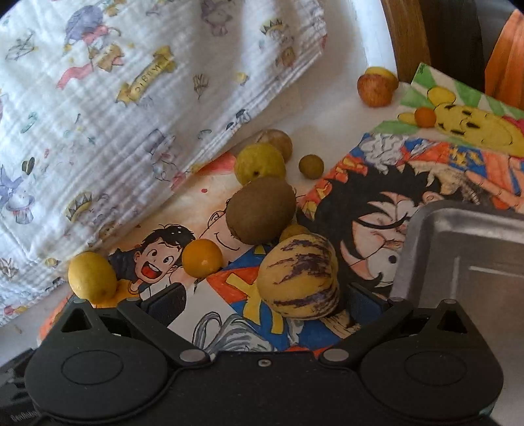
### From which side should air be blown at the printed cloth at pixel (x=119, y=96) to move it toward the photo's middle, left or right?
Left.

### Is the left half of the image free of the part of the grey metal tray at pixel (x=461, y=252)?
Yes.

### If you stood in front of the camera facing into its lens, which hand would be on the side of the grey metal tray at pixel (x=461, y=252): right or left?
Left.

